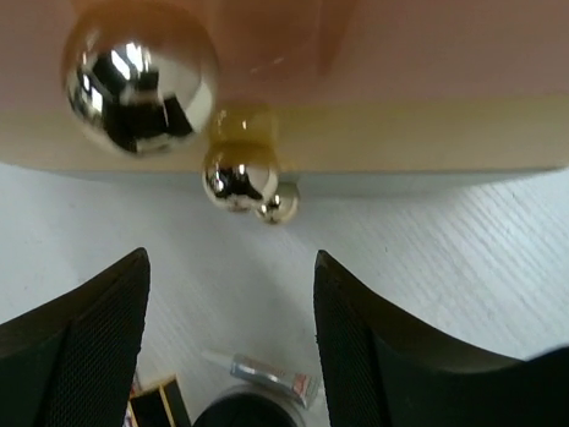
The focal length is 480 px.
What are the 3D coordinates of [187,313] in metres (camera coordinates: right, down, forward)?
(-0.057, 0.059, 0.279)

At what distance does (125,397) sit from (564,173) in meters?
0.241

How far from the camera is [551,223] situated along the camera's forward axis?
256mm

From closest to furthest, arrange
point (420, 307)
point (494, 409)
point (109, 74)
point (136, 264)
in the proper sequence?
point (494, 409)
point (109, 74)
point (136, 264)
point (420, 307)

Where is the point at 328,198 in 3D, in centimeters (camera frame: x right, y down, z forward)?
(2.4, -0.8, 27.3)

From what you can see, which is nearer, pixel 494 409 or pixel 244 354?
pixel 494 409

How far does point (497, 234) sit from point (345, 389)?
191 mm

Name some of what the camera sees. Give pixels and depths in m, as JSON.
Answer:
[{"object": "smaller gold balls", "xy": [240, 170], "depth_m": 0.134}, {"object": "gold knob", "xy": [140, 78], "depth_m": 0.072}]

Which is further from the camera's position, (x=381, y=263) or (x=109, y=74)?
(x=381, y=263)

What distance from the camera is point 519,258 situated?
0.257m

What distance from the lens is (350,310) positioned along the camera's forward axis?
3.84 inches

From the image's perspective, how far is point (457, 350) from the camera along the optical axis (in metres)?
0.077

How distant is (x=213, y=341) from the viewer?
27.5 cm

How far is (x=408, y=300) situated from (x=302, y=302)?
57mm

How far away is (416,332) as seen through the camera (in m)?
0.087

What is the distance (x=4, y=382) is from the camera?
5.9 cm

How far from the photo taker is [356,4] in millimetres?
79

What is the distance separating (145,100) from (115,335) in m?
0.061
